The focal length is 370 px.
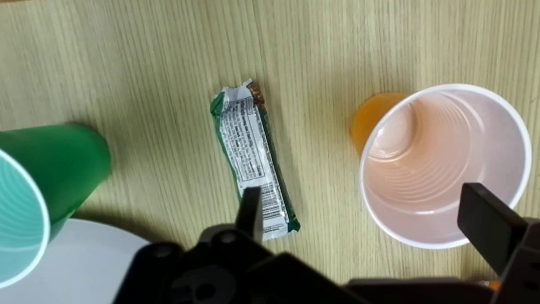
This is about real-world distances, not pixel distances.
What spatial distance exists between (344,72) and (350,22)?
0.127 feet

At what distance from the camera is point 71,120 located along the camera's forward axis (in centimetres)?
32.2

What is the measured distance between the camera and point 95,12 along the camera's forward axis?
0.984 feet

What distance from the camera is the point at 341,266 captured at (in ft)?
1.140

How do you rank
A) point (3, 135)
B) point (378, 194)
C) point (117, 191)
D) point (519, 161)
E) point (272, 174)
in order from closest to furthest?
point (519, 161), point (3, 135), point (378, 194), point (272, 174), point (117, 191)

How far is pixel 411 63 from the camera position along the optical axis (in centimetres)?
29.9

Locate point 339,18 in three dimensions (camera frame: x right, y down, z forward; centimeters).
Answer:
(5.6, -10.6, 29.3)

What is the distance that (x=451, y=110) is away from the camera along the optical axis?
23.3cm

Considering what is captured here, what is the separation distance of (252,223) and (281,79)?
199 mm

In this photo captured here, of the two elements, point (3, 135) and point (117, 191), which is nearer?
point (3, 135)

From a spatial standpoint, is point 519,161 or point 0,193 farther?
point 0,193

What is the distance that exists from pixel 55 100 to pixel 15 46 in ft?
0.158

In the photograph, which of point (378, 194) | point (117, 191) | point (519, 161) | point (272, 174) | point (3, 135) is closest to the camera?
point (519, 161)

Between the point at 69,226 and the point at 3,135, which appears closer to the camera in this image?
the point at 3,135

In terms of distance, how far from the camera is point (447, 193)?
0.795ft

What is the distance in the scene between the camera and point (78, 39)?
12.02 inches

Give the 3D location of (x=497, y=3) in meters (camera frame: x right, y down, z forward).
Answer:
(0.180, -0.118, 0.286)

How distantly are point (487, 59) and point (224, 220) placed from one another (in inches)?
10.42

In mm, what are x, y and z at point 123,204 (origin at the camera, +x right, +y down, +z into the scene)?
(-131, 47, 339)

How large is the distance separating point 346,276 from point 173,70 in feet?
0.803

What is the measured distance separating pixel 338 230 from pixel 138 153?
0.631 ft

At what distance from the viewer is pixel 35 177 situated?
21.0 cm

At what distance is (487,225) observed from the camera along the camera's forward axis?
132 mm
